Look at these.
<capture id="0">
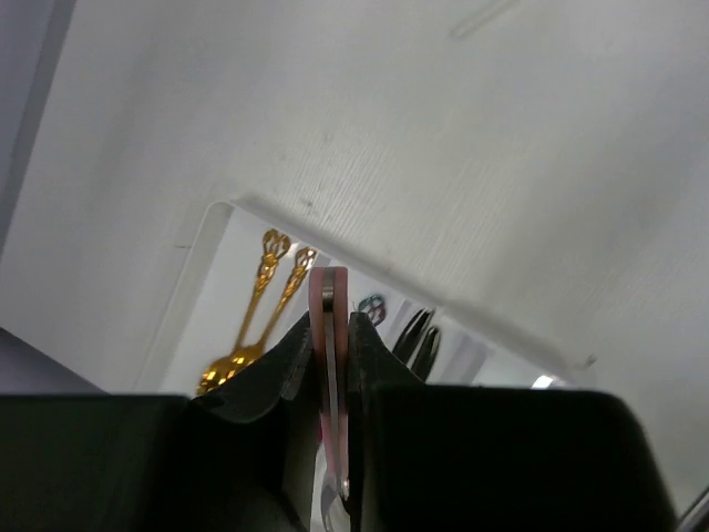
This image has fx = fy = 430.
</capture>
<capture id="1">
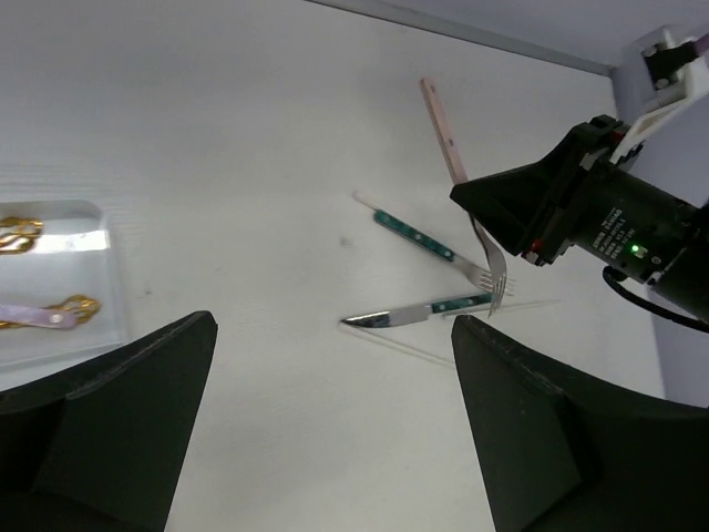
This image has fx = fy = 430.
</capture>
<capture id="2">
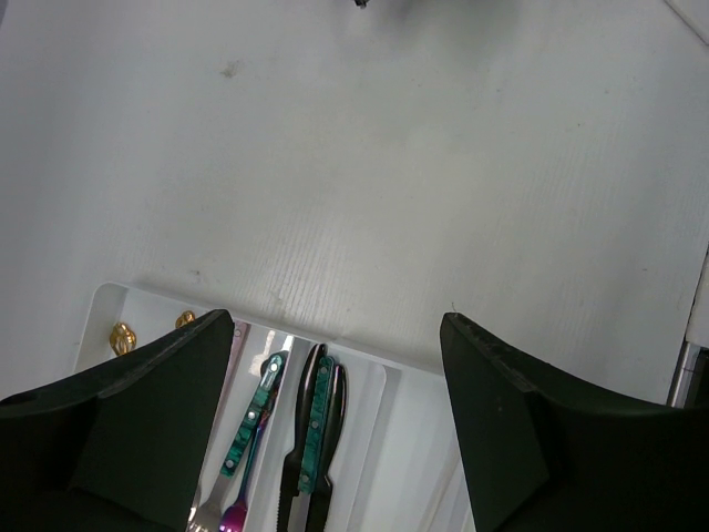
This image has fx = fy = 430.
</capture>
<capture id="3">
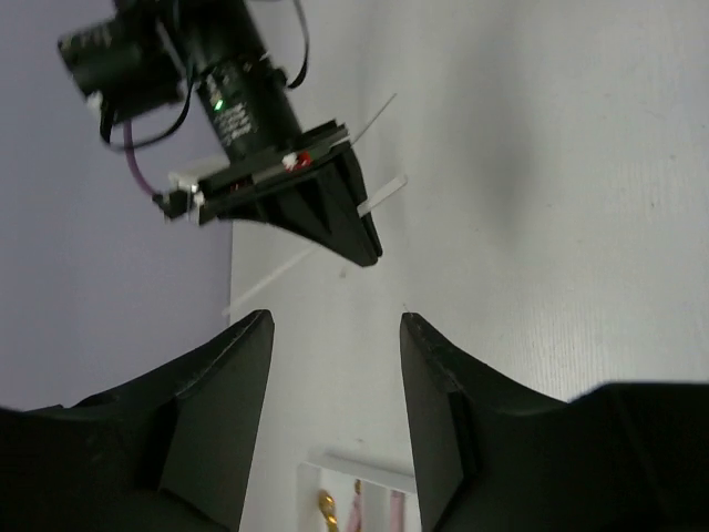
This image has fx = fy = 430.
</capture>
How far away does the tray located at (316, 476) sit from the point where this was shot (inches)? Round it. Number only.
20
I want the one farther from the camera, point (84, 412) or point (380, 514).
point (380, 514)
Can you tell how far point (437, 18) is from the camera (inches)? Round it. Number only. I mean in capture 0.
13
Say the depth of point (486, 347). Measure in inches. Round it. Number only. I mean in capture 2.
4
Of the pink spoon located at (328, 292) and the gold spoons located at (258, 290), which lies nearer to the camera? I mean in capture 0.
pink spoon
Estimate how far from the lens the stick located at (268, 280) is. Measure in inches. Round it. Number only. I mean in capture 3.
24
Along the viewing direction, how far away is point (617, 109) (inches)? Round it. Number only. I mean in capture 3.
13
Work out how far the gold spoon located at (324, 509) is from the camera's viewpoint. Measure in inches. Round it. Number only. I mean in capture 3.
20
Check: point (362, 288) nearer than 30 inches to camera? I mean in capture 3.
yes
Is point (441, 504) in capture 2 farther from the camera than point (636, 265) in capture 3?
yes
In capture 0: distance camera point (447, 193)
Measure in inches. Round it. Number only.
14
